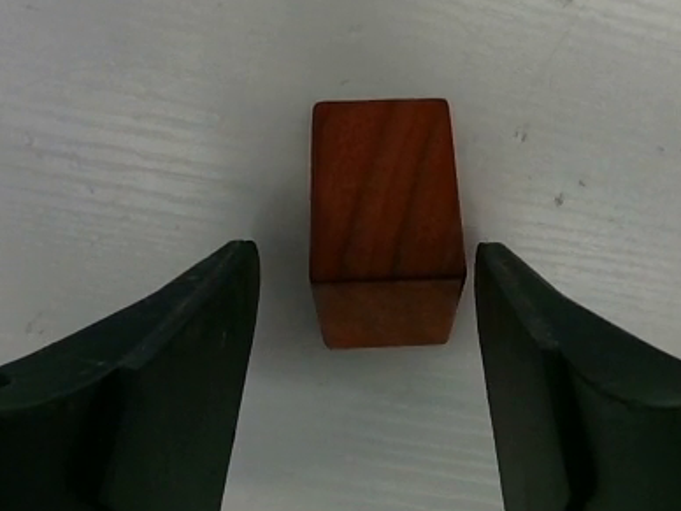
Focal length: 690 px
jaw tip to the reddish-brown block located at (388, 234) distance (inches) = 1
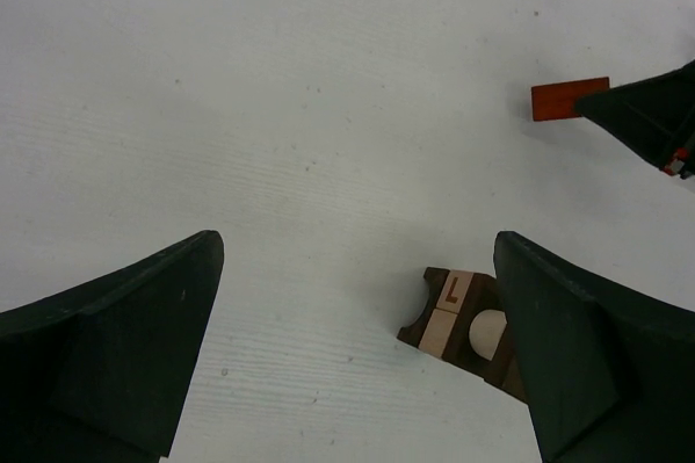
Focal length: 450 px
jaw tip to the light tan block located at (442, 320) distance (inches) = 7
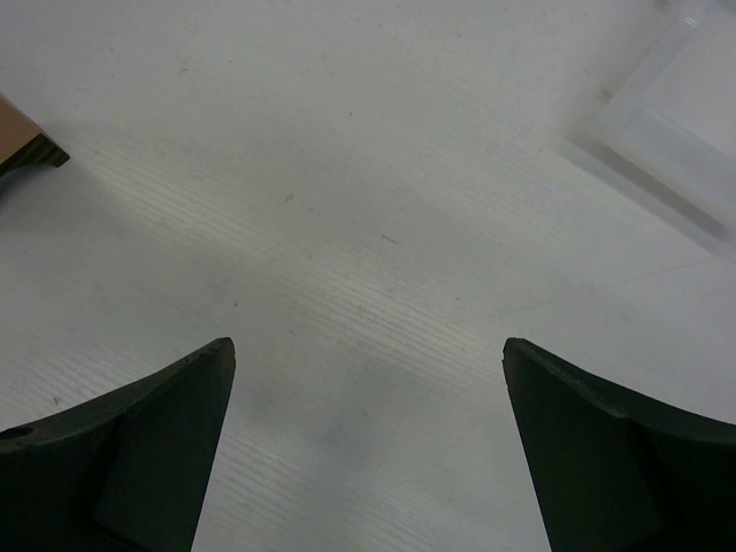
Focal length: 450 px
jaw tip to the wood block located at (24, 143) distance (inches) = 8
